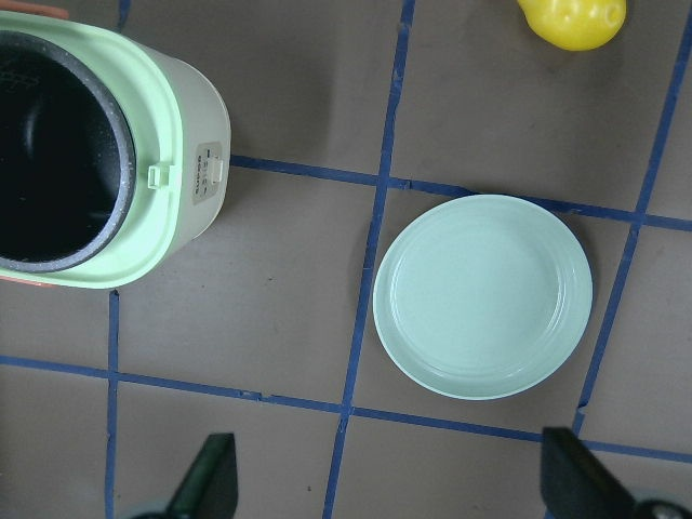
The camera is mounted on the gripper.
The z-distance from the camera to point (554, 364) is 48.2 centimetres.
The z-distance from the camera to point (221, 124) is 39.8 centimetres.
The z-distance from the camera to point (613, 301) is 48.2 centimetres.
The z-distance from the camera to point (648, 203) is 45.8 centimetres.
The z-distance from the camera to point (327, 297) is 49.4 centimetres.
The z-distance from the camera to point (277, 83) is 44.4 centimetres.
